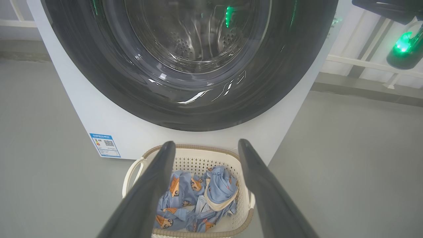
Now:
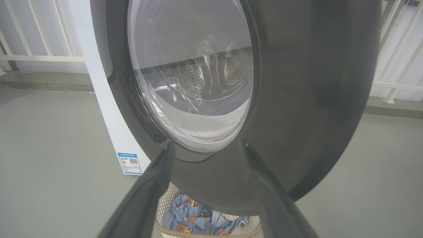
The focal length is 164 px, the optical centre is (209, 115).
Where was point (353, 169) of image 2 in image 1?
[348, 156]
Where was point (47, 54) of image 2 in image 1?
[17, 18]
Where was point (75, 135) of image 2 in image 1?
[49, 112]
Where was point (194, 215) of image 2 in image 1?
[175, 206]
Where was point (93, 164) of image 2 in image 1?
[66, 144]
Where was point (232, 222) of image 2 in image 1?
[218, 212]
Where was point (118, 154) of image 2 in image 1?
[90, 134]
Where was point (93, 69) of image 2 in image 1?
[44, 28]
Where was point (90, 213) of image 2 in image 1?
[61, 200]
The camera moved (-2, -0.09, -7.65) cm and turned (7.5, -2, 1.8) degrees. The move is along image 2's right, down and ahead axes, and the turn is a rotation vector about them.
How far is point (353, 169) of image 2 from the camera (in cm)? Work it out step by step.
Same point in image 1: (348, 156)
Lens distortion: too large to triangulate
Depth ~ 69.3 cm
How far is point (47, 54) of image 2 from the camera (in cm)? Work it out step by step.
Same point in image 1: (17, 18)
Lens distortion: too large to triangulate
Depth ~ 107.3 cm
